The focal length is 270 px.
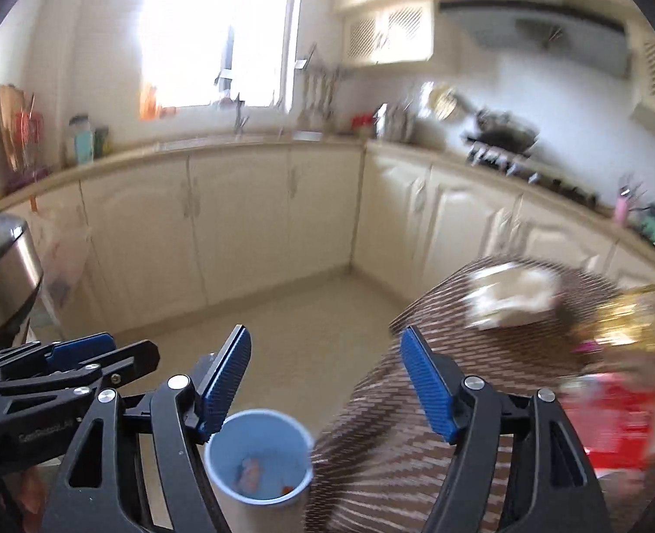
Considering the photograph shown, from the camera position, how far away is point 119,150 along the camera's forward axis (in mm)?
994

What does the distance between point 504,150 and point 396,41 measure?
929 millimetres

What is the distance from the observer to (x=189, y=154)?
2.675 ft

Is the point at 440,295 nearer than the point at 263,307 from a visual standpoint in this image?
Yes

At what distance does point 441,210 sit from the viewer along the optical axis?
3.366 ft

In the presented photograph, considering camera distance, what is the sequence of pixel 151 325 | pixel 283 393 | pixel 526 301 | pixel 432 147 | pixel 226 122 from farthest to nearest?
pixel 432 147 → pixel 226 122 → pixel 151 325 → pixel 283 393 → pixel 526 301

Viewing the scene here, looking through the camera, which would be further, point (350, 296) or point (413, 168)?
point (350, 296)

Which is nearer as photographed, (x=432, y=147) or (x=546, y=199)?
(x=546, y=199)

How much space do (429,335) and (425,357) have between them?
14.7cm

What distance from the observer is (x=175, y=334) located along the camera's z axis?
106.2cm

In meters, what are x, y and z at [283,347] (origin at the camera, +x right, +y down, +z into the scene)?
(-0.185, 0.339, 1.091)

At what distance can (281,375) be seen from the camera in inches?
37.75

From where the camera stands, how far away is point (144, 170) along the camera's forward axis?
73.7 cm

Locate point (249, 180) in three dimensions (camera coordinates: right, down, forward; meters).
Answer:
(-0.309, -0.339, 1.006)

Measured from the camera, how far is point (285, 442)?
592 mm

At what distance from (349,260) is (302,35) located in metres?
1.519

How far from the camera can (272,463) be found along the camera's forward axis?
0.578 metres

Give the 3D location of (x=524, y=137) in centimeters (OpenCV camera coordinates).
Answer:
(85.1, -54.9, 82.7)

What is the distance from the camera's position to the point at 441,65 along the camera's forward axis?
1085 mm

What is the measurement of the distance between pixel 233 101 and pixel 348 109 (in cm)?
87.3

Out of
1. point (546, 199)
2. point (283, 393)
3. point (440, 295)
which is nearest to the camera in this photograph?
point (440, 295)

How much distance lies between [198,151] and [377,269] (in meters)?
1.041

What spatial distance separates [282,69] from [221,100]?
22.10 inches
